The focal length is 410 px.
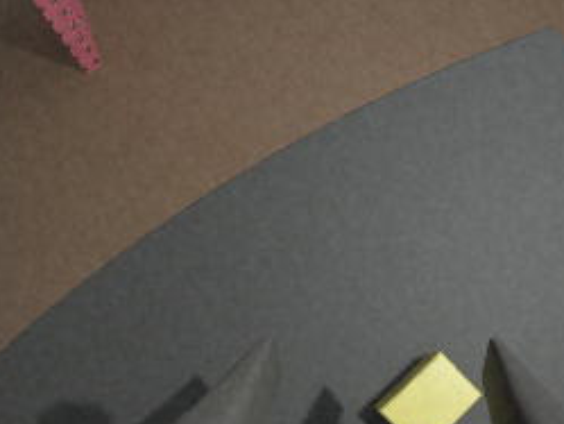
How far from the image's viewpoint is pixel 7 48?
57.14 inches

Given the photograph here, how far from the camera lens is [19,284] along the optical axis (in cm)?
107.8

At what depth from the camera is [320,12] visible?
1.252m

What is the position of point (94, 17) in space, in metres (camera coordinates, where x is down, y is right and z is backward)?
(-0.761, -0.764, -1.405)

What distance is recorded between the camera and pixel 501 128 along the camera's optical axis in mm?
226

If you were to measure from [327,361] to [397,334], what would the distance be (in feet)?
0.126

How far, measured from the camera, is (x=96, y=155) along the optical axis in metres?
1.173

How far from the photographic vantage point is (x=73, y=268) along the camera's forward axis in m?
1.065

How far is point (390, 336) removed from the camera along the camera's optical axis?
19.5 cm

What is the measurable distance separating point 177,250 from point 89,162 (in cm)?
109.8

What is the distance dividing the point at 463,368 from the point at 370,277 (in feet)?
0.223

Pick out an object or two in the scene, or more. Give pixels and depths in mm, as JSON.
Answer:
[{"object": "block", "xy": [429, 402], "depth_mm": 163}]

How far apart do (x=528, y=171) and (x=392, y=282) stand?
0.360 feet

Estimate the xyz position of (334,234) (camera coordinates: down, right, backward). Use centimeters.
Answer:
(1.2, 2.7, -21.6)

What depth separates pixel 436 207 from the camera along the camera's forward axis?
0.214 metres
